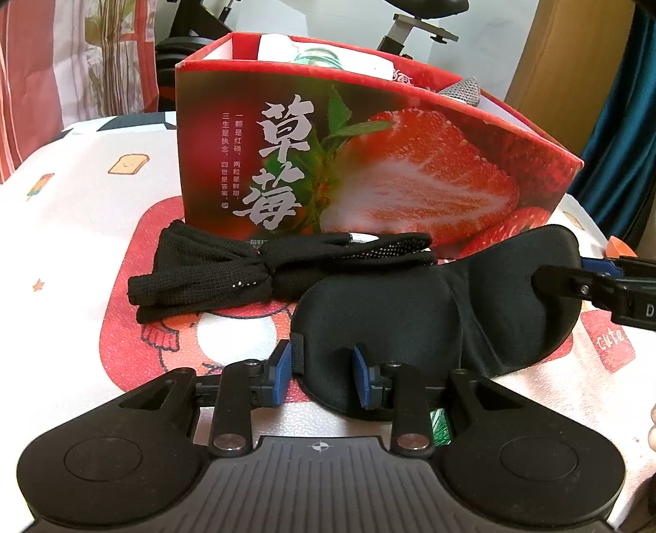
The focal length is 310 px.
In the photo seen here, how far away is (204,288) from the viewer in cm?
15.6

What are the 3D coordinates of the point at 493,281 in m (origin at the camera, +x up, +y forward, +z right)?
(-0.009, 0.183, 0.108)

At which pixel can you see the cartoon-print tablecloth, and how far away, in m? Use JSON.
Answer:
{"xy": [78, 229], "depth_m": 0.195}

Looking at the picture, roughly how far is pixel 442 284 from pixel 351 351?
0.078 m

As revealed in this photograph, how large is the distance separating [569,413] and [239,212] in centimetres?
28.4

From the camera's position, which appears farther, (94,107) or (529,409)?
(94,107)

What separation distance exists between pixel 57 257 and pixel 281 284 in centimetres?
18.3

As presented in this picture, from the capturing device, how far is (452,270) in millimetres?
201

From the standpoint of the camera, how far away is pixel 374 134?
163 mm

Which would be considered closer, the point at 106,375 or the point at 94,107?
the point at 106,375

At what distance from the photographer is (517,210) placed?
0.221 metres

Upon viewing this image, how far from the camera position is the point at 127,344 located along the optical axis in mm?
148

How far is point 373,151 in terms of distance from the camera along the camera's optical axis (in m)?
0.171

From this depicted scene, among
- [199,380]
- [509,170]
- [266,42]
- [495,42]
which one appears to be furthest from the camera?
[495,42]

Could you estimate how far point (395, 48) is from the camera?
0.729 m

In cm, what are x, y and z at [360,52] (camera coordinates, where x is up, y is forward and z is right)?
(25.3, 30.3, 4.0)

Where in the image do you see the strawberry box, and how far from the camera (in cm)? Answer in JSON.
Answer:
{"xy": [369, 171], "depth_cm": 18.1}

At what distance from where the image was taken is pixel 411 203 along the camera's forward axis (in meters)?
0.204
